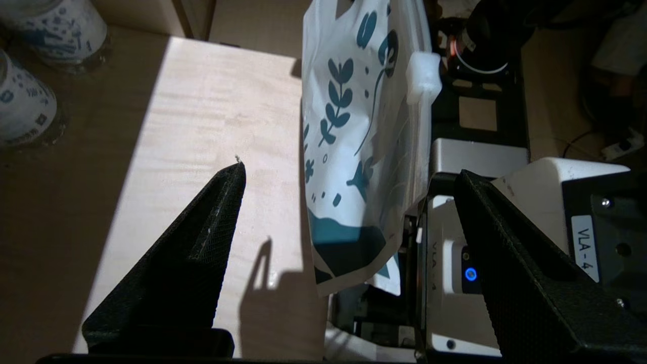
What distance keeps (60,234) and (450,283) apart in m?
0.40

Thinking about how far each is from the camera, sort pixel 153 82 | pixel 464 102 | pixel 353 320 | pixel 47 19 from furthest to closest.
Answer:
1. pixel 353 320
2. pixel 464 102
3. pixel 153 82
4. pixel 47 19

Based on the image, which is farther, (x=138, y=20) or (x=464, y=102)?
(x=464, y=102)

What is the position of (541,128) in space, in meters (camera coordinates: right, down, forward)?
(0.856, -0.225, 1.307)

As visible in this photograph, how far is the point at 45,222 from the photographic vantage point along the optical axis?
0.29m

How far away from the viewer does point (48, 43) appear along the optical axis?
0.28 m

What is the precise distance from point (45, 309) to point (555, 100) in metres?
1.67

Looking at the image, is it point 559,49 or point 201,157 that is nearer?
point 201,157

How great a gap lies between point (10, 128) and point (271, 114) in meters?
0.22

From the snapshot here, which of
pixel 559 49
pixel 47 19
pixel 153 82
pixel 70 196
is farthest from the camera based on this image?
pixel 559 49

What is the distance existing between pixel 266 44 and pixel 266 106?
98.1cm

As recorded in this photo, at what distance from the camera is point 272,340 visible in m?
0.29

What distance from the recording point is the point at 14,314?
266 mm

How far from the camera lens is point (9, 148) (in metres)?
0.28

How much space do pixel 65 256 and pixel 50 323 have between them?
0.05 metres

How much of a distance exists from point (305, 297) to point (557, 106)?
1.49 metres

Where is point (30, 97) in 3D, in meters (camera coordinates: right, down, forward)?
(-0.240, -0.071, 0.263)

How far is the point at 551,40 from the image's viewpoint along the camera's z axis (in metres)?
1.45

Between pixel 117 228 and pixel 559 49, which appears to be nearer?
pixel 117 228

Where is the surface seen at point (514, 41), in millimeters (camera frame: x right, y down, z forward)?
(255, -194, 444)

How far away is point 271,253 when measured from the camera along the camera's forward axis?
0.31m

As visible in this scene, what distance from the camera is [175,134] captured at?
0.33m

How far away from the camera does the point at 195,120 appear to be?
33.4 centimetres
